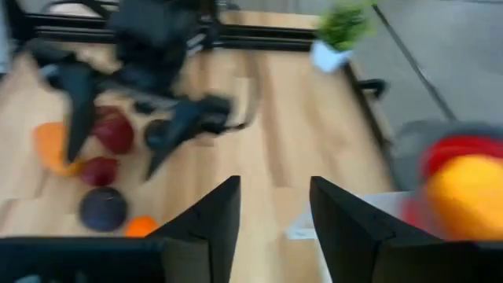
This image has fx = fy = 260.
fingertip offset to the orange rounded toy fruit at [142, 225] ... 158 millimetres to the left / 164 millimetres down / 184 millimetres forward
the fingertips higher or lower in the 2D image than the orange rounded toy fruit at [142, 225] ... higher
